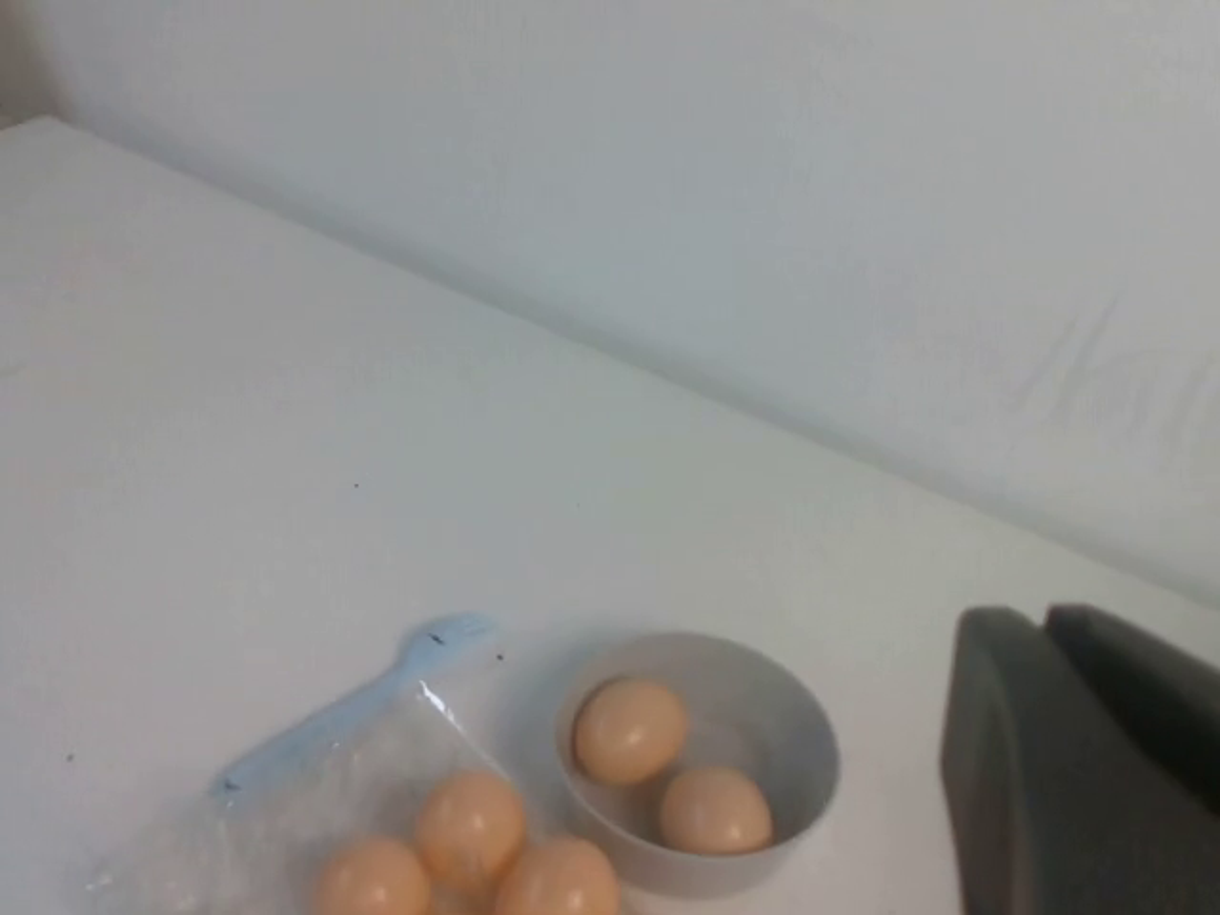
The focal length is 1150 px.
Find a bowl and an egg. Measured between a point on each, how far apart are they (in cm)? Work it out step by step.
Bowl: pixel (759, 723), depth ≈ 51.7 cm
Egg: pixel (713, 811), depth ≈ 45.5 cm
Gap in the image plane ≈ 3.4 cm
Depth gap = 51.7 - 45.5 = 6.2 cm
Total distance = √(gap in the image plane² + depth gap²) = √(3.4² + 6.2²) = 7.1 cm
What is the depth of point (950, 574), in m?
0.643
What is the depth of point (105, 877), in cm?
45.7
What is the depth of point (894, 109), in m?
0.593
